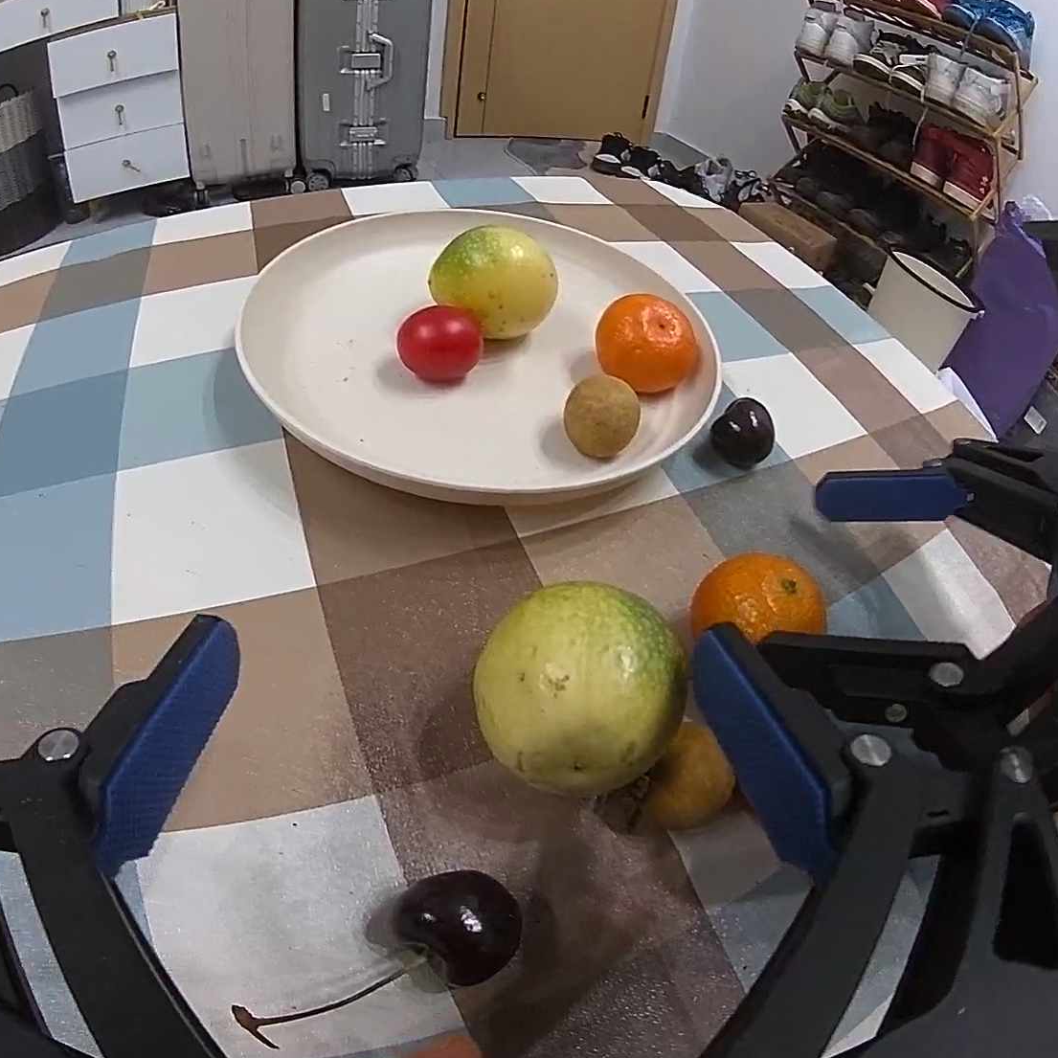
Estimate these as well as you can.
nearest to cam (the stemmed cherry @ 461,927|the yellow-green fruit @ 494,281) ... stemmed cherry
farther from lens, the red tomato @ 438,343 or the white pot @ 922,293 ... white pot
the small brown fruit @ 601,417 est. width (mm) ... 27
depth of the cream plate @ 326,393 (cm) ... 22
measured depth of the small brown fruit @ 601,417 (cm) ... 20
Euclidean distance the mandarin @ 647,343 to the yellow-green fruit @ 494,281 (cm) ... 6
